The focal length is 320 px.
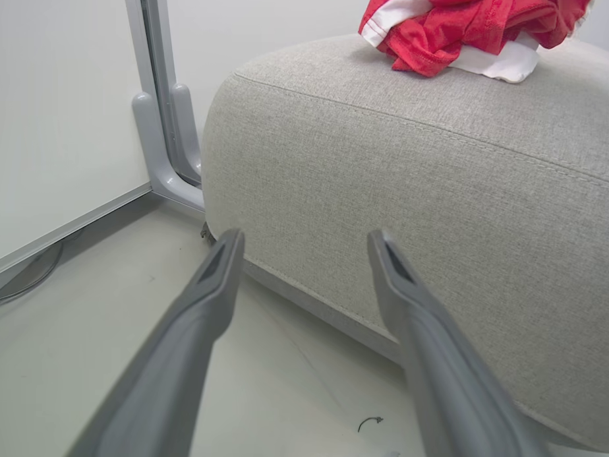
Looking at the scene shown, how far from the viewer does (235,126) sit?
13.41 inches

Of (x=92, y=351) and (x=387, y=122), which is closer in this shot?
(x=387, y=122)

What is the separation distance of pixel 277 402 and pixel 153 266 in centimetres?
31.9

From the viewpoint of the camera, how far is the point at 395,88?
27.6 cm

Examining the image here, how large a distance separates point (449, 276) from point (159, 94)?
0.57 metres

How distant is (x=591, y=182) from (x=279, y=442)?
1.281 ft

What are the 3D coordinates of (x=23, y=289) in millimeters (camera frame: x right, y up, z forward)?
(-436, -94, 501)

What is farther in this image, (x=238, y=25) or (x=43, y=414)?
(x=238, y=25)

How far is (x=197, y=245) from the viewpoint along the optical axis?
61.6 centimetres

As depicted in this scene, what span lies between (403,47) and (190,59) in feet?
1.49

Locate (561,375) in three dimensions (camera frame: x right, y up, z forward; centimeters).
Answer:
(20.7, -11.9, 24.8)

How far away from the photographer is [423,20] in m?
0.28

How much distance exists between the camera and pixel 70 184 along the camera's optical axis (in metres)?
0.49

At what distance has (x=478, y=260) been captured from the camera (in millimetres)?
246

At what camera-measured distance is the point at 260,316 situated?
499mm

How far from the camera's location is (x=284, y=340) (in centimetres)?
47.0

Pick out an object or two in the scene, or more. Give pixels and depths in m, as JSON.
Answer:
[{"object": "grey post", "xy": [157, 121], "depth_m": 0.586}, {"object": "small black scrap", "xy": [377, 419], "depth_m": 0.392}, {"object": "seat", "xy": [455, 206], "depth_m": 0.241}]

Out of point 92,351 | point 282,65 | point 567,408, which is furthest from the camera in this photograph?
point 92,351
